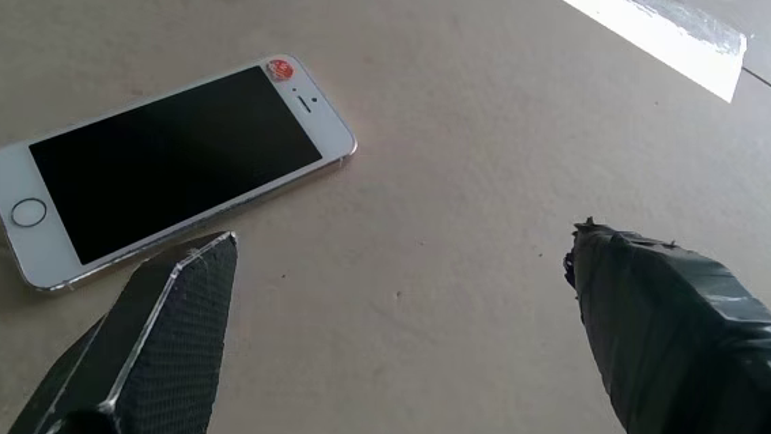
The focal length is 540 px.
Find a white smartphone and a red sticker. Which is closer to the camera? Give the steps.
White smartphone: pixel (86, 193), depth ≈ 17.8 cm
Red sticker: pixel (280, 68), depth ≈ 21.8 cm
Depths: 17.8 < 21.8
Closer: white smartphone
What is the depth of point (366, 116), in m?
0.21
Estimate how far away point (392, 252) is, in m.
0.18
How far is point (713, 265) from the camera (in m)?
0.07
